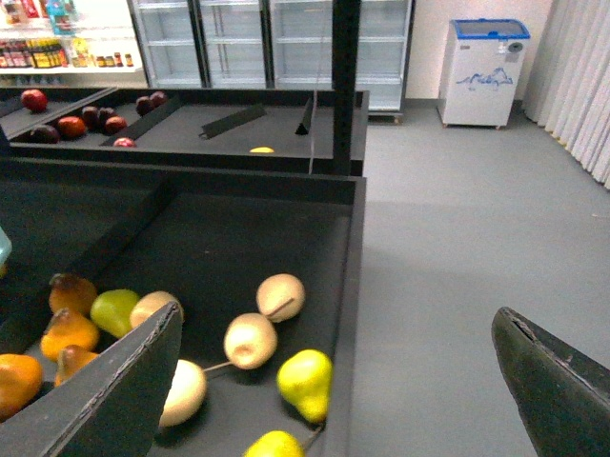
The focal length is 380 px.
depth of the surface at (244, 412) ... 20.1 in
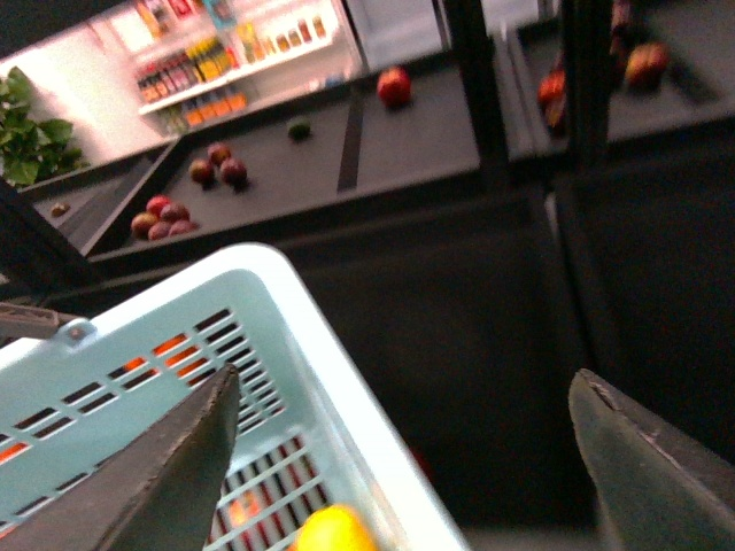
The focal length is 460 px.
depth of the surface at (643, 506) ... 2.7 in
